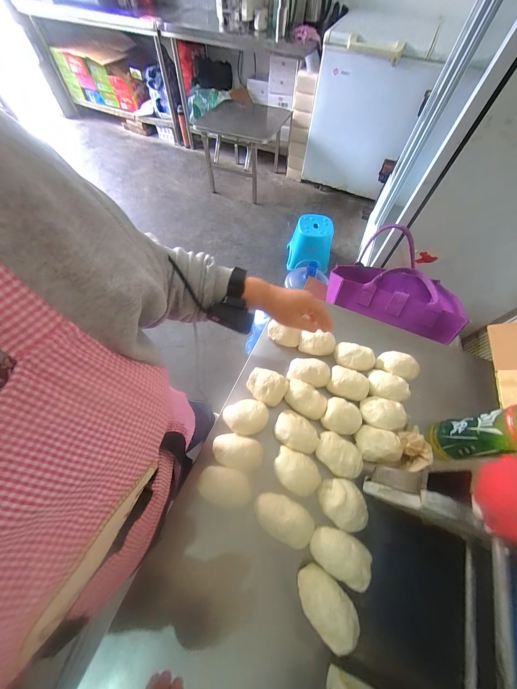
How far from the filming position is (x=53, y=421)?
142mm

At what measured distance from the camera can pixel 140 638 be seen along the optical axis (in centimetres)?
30.8

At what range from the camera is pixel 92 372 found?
0.162 metres

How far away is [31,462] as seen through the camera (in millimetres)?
135

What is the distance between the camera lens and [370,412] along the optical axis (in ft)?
1.427

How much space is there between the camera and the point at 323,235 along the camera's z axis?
1555 mm

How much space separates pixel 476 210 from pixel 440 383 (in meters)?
0.703

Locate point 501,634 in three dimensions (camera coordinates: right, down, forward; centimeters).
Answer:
(15.8, 18.9, 15.2)

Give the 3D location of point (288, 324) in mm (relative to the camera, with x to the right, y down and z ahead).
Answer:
(52, -34, 402)

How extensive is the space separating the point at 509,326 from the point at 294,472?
1.794 feet

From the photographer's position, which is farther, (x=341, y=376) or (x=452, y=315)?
(x=452, y=315)

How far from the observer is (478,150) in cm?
62.4

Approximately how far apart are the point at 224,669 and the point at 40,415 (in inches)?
24.01

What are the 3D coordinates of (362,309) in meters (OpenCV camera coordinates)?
(0.289, -0.098, 0.649)

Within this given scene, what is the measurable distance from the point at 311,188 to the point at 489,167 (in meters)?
1.898

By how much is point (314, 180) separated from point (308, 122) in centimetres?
42.9

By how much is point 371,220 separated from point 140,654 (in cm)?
256.0

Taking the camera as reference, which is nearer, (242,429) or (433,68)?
(242,429)

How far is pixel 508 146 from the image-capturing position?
0.604 m

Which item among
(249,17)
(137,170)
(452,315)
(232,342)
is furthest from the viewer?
(137,170)

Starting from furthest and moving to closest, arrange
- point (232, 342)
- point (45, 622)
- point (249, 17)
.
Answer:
point (249, 17), point (232, 342), point (45, 622)

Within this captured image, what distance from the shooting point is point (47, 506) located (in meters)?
0.140

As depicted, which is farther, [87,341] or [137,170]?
[137,170]
